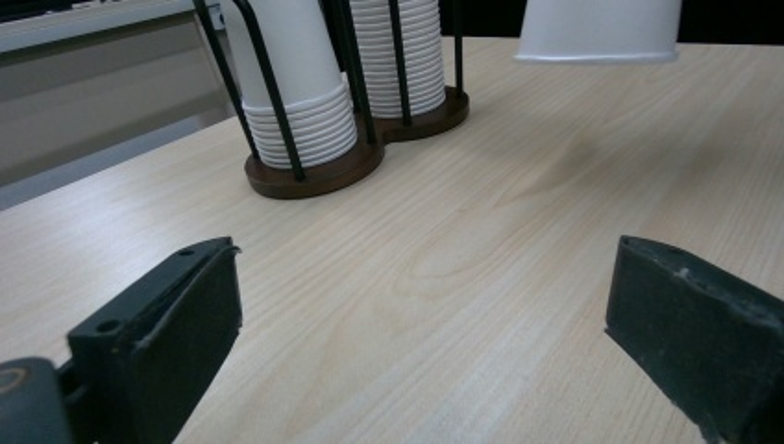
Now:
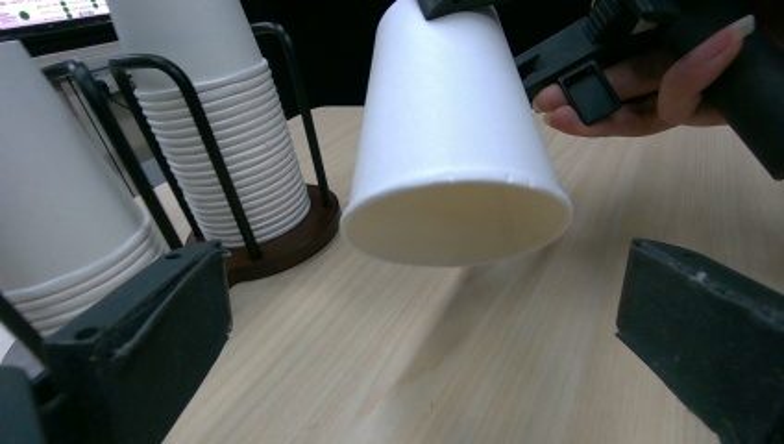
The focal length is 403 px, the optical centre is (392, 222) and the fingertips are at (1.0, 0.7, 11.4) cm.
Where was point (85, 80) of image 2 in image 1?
out of view
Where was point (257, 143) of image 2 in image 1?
[422, 33]
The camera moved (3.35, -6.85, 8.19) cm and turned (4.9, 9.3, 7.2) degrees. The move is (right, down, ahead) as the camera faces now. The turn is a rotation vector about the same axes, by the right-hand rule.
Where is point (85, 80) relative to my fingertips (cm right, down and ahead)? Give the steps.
In image 1: out of view, so can't triangulate
Estimated depth ≈ 15.9 cm
Right of the camera = (x - centre x) * depth / focal length = (85 - 392) * 15.9 / 403 = -12.1 cm
Down from the camera = (y - centre y) * depth / focal length = (80 - 222) * 15.9 / 403 = -5.6 cm
From the fingertips = (right, down, depth) - fingertips = (-12.1, -5.6, 15.9) - (1.0, 0.7, 11.4) = (-13.1, -6.3, 4.5) cm
Is that point where the fingertips would close? no
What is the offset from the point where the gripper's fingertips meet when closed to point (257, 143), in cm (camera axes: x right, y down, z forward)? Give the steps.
In image 1: (422, 33)
Lens distortion: small
Without the rotation = (422, 33) rotated by (-4.9, -9.3, -7.2) degrees = (336, 74)
Parallax in x = 336 - 257 = 79 px
Pixels from centre = 336 - 392 = -56 px
Depth = (focal length * move right - pixels from centre * move ahead) / parallax = (403 * 3.35 - (-56) * 8.19) / 79 = (1350.05 - (-458.64)) / 79 = 1808.69 / 79 = 22.9 cm
Right of the camera = (x - centre x) * depth / focal length = (257 - 392) * 22.9 / 403 = -7.7 cm
Down from the camera = (y - centre y) * depth / focal length = (143 - 222) * 22.9 / 403 = -4.5 cm
From the fingertips = (right, down, depth) - fingertips = (-7.7, -4.5, 22.9) - (1.0, 0.7, 11.4) = (-8.7, -5.2, 11.5) cm
Is that point where the fingertips would close? no
